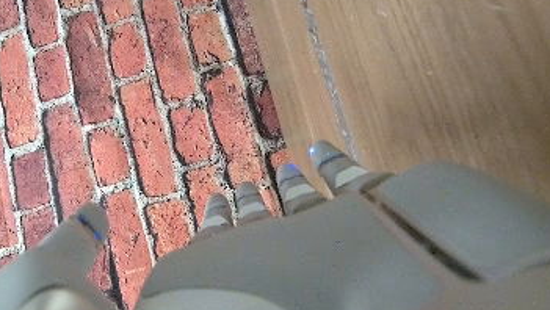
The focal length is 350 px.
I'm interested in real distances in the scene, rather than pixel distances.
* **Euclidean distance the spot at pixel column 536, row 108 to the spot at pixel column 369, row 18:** 4 inches
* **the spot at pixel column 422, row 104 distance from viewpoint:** 8 inches
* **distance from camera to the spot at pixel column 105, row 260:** 20 inches
